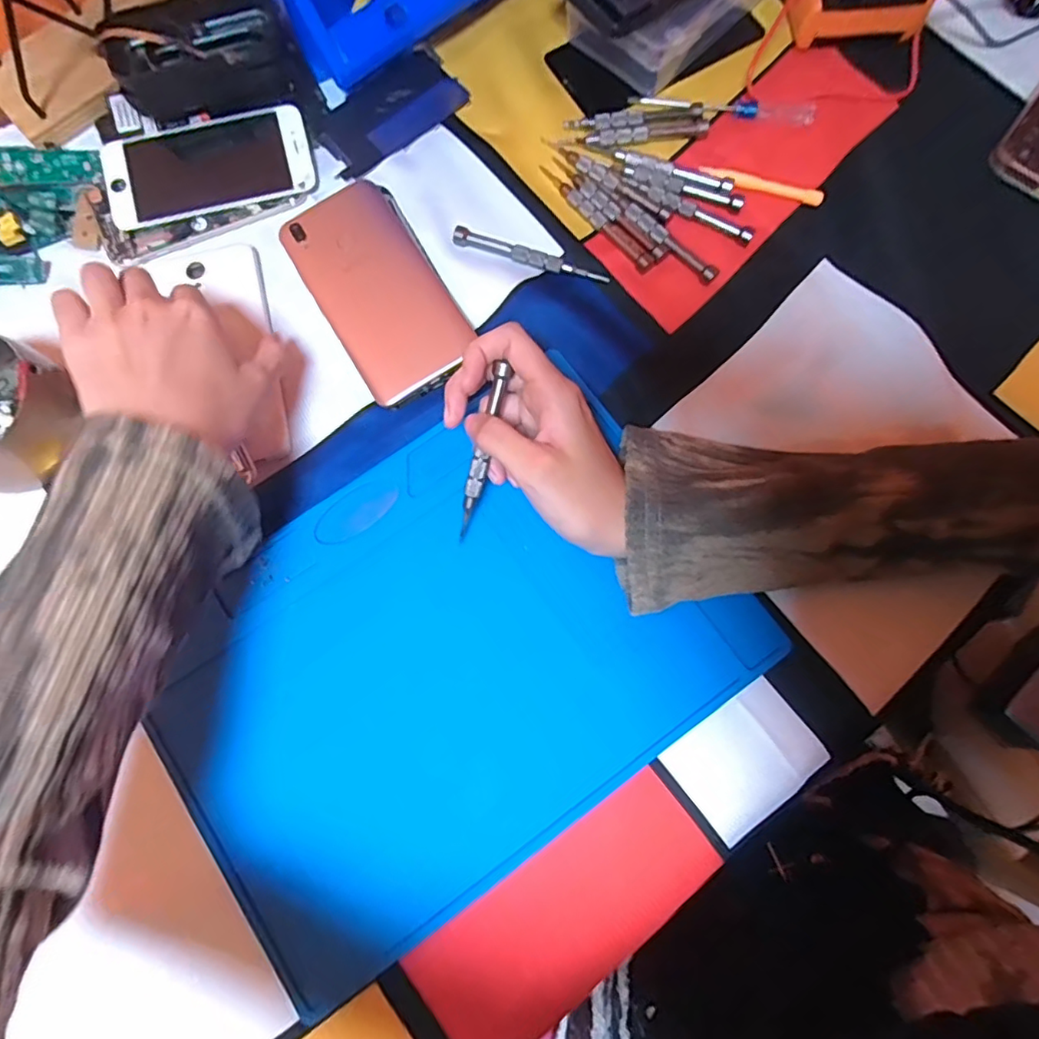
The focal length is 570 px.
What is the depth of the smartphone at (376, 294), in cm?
36.3
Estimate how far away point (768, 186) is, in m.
0.37
